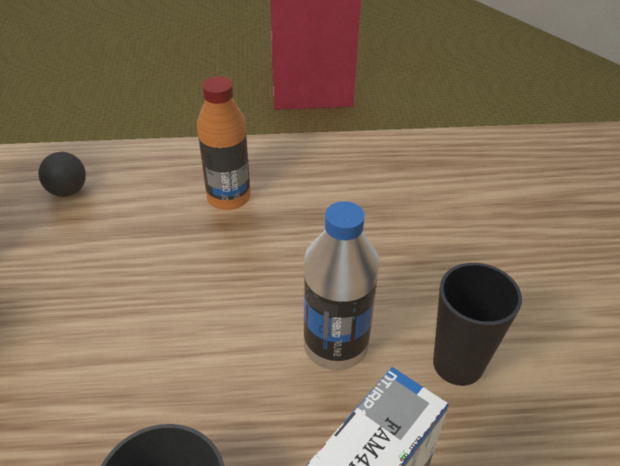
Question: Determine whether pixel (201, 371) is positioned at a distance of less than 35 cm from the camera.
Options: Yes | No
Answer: No

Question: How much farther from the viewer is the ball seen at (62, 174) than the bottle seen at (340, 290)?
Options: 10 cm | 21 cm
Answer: 21 cm

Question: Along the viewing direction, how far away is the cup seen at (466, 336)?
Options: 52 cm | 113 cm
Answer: 52 cm

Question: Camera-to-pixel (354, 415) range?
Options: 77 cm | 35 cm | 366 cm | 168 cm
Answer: 35 cm

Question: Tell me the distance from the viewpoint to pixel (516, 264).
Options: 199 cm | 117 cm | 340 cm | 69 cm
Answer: 69 cm

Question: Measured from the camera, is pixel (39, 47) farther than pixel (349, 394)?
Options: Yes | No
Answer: Yes

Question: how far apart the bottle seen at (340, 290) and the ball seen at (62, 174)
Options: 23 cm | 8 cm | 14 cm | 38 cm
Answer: 38 cm

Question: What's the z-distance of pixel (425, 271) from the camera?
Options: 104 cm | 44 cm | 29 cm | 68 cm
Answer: 68 cm

